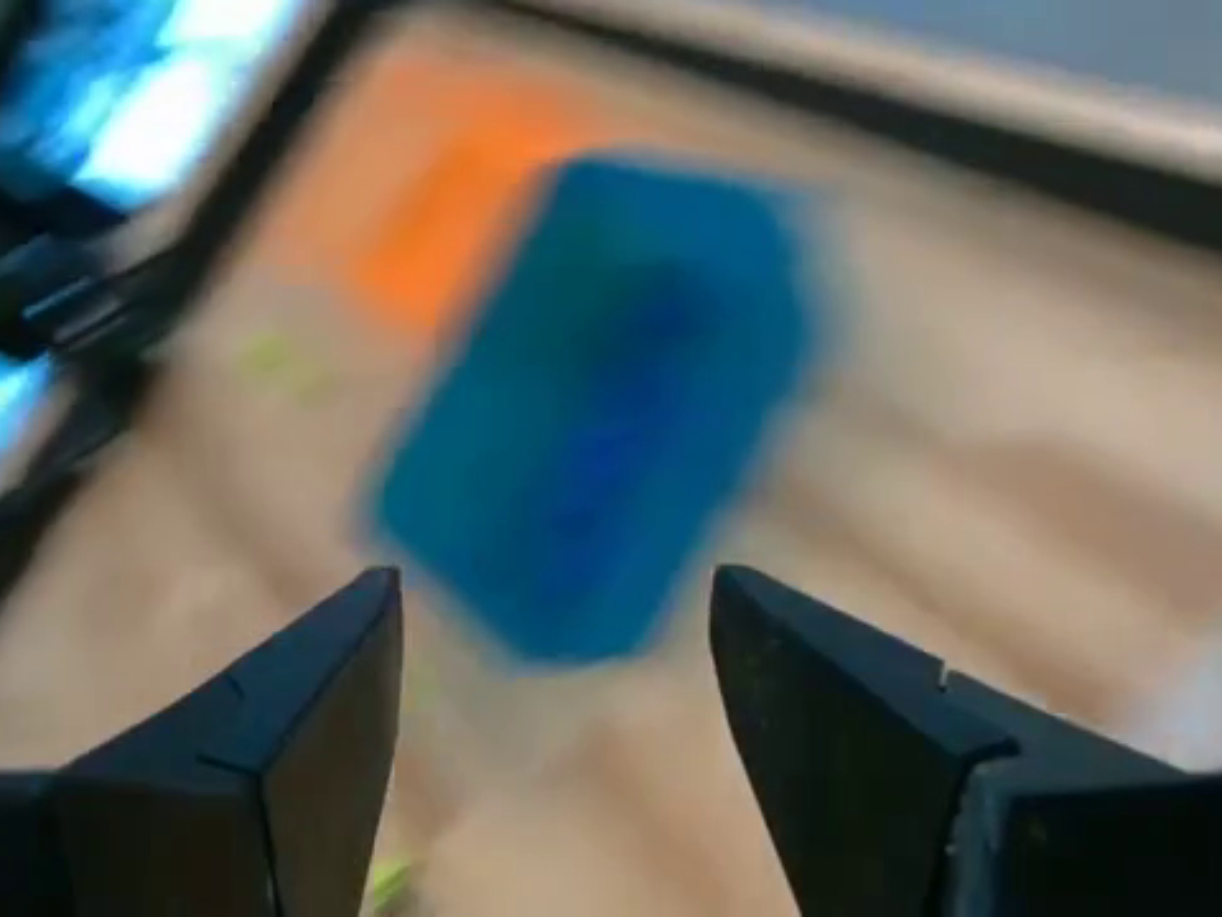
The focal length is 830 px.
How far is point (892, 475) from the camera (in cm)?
28.6
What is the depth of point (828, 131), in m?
0.339
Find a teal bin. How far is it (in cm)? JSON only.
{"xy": [604, 434], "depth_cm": 35.8}
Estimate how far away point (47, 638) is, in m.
0.613
